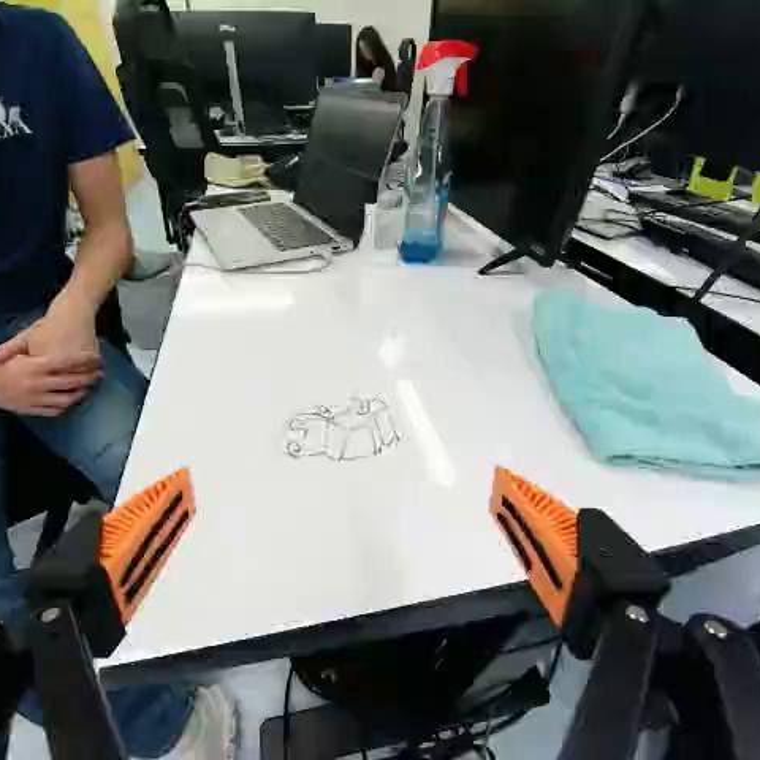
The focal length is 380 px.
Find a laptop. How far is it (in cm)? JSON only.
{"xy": [355, 125], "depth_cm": 64.3}
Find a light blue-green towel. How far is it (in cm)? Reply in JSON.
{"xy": [649, 402], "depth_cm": 32.8}
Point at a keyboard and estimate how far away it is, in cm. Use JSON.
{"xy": [281, 222], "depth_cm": 71.7}
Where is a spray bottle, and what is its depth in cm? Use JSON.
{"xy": [428, 174], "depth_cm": 54.0}
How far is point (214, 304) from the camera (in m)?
0.49
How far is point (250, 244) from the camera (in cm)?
63.5
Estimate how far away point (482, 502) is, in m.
0.27
